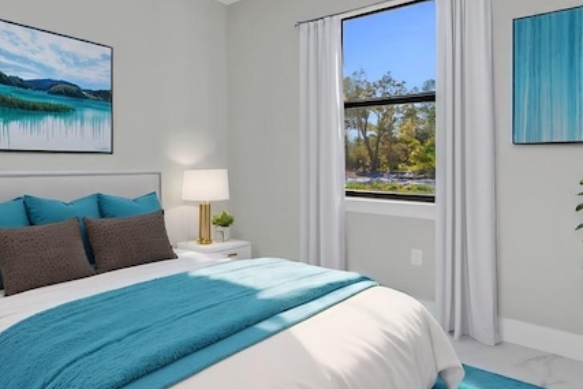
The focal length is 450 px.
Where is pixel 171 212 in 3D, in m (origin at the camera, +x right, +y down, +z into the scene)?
(-1.07, 0.15, 3.95)

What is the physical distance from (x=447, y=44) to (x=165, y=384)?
2825 mm

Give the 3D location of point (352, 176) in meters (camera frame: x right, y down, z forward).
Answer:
(0.51, -0.16, 3.91)

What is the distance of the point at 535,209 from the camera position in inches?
118

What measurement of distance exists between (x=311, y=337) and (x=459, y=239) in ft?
5.94

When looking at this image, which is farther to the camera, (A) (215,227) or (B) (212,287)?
(A) (215,227)

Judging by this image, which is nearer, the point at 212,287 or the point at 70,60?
the point at 212,287

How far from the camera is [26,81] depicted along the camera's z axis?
2.85 metres

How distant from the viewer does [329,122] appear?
3768 mm

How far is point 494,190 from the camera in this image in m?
3.13

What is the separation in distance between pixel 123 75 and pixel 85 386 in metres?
2.77

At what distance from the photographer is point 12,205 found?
2.56 meters

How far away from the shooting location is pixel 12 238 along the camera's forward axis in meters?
2.27

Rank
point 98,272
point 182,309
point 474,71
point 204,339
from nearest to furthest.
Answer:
point 204,339 → point 182,309 → point 98,272 → point 474,71

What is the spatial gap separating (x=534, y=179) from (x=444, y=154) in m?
0.55

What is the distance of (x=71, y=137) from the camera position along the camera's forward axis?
3142 mm

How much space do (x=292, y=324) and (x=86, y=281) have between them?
1.25 m

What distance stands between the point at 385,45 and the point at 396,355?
255 centimetres

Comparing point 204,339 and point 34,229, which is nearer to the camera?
point 204,339

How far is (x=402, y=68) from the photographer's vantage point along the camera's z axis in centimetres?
360

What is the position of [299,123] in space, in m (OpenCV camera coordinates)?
(0.06, -0.63, 3.98)

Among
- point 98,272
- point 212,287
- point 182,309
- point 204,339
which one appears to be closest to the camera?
point 204,339

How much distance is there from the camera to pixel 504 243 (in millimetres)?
3129
